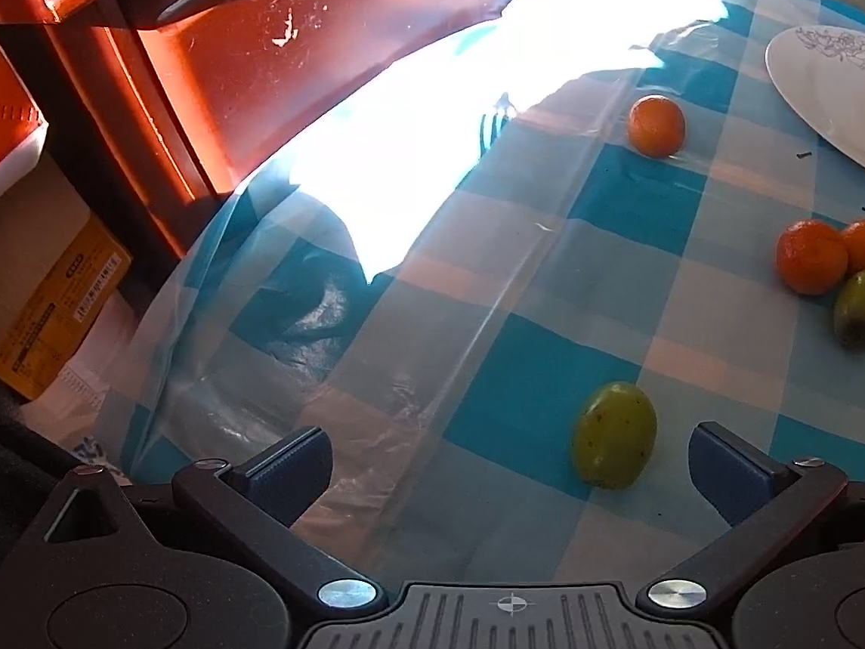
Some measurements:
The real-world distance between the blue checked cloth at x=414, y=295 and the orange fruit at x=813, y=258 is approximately 17 centimetres.
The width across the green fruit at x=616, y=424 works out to 3 centimetres.
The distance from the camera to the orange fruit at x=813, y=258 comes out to 21 centimetres.
